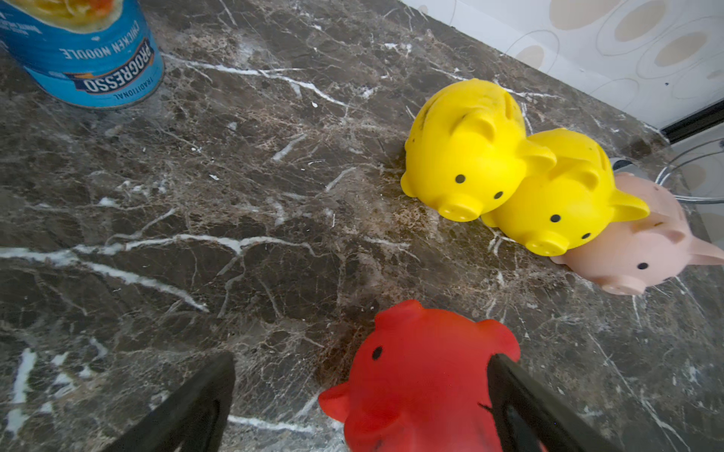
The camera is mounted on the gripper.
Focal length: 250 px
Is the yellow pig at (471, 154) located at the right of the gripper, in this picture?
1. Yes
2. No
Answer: 1.
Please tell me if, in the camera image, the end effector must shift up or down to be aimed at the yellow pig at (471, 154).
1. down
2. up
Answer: 2.
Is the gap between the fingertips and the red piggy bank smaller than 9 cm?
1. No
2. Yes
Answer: 2.
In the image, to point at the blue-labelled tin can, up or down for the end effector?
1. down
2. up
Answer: 2.
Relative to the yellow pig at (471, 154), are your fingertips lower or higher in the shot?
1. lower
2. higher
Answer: 1.
